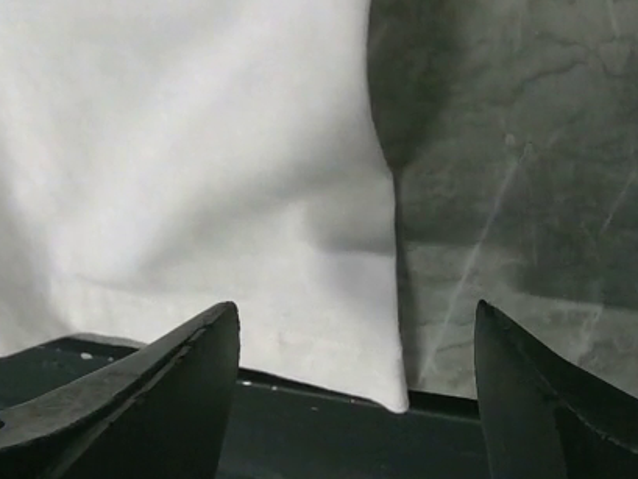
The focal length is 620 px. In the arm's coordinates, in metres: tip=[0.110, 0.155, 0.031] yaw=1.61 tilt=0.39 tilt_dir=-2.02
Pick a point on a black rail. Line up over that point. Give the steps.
Black rail: pixel (333, 473)
Where the gripper would land: (387, 257)
Gap right in the picture: about -0.021 m
Gap up in the picture: about -0.117 m
Picture right, in the arm's axes = (cos(yaw), sin(yaw)) = (cos(1.61), sin(1.61)) = (-0.039, 0.999)
Picture up, in the arm's axes = (-sin(yaw), cos(yaw)) = (-0.999, -0.039)
Move = gap right * picture right + gap up * picture up = -0.021 * (-0.039, 0.999) + (-0.117) * (-0.999, -0.039) = (0.118, -0.016) m
New position = tip + move = (0.110, 0.155) + (0.118, -0.016) = (0.228, 0.139) m
Length of the move = sqrt(0.118^2 + (-0.016)^2) = 0.119 m
Lined up before moving (within 0.02 m)? 0.119 >= 0.02, so no
